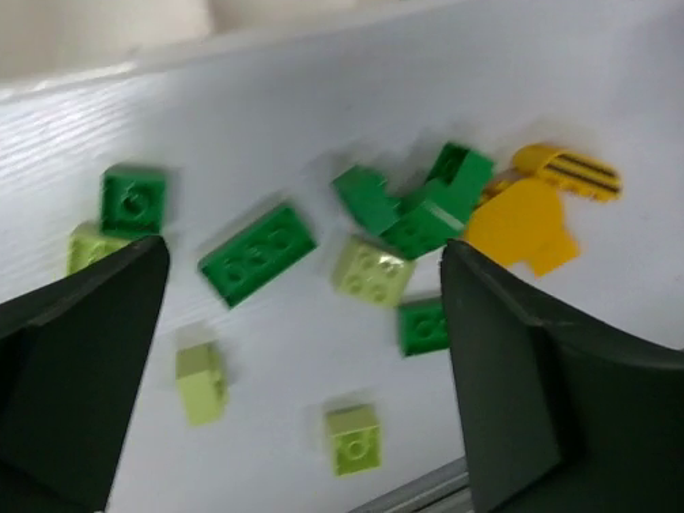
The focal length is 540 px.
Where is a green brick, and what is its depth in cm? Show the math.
Pixel: (276, 241)
Edge pixels: (214, 285), (302, 223)
Span in the image = sqrt((302 - 214)^2 + (285 - 223)^2) = 108 px
True span: about 6.0 cm
Depth = focal length * true span / span in the image = 540 * 6.0 / 108 = 30.0 cm
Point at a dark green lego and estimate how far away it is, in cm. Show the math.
Pixel: (133, 192)
Edge pixels: (102, 200), (164, 203)
Span in the image = sqrt((164 - 102)^2 + (203 - 200)^2) = 62 px
True span: about 3.1 cm
Depth = focal length * true span / span in the image = 540 * 3.1 / 62 = 27.0 cm
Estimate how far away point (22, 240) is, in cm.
28.1
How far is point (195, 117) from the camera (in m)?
0.290
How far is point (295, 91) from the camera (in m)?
0.301
